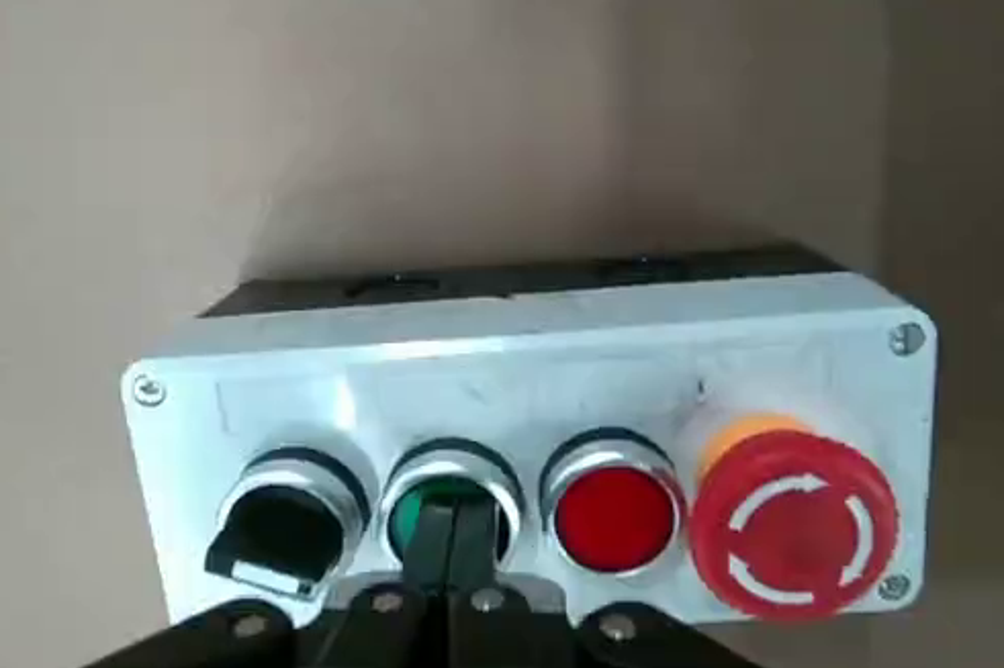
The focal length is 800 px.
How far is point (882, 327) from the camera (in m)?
0.159
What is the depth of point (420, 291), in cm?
20.7
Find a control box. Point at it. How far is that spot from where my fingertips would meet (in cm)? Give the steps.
Where the fingertips would meet: pixel (462, 538), depth ~ 15.6 cm
Control box: pixel (694, 434), depth ~ 16.3 cm
Ahead = object depth - fingertip depth = 16.3 - 15.6 = 0.7 cm
Right of the fingertips ~ 4.7 cm
Down from the fingertips ~ -1.9 cm
Distance = sqrt(ahead**2 + right**2 + down**2) = sqrt(0.7**2 + 4.7**2 + (-1.9)**2) = 5.1 cm
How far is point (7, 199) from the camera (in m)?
0.223
